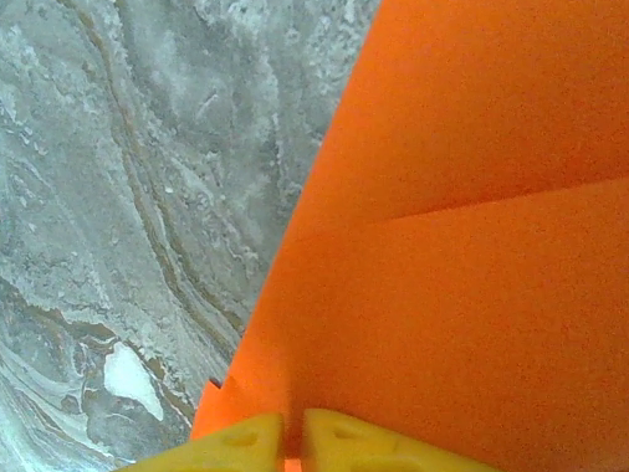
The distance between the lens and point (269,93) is 3.1 inches.
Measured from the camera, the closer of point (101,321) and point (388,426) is point (388,426).
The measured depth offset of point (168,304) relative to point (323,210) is 1.1 inches.
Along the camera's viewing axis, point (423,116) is 2.6 inches out.
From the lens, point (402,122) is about 2.7 inches away.
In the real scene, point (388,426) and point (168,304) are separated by 2.1 inches, point to point.
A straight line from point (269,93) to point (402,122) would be 0.9 inches long.
